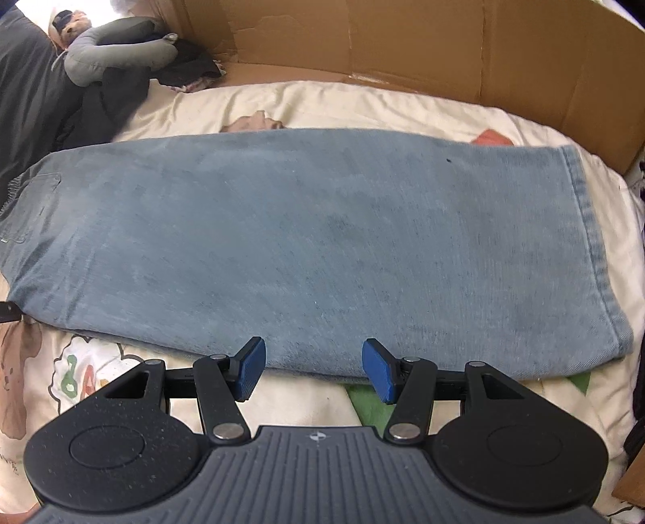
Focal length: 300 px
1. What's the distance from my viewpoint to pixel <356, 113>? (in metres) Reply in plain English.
0.323 m, roughly.
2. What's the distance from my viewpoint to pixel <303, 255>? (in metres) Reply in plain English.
0.230 m, roughly.
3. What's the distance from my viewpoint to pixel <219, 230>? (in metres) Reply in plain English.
0.257 m, roughly.
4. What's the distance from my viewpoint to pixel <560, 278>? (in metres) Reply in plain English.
0.180 m, roughly.
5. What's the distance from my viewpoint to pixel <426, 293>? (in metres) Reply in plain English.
0.199 m, roughly.
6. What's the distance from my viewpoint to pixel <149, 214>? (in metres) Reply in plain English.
0.289 m, roughly.
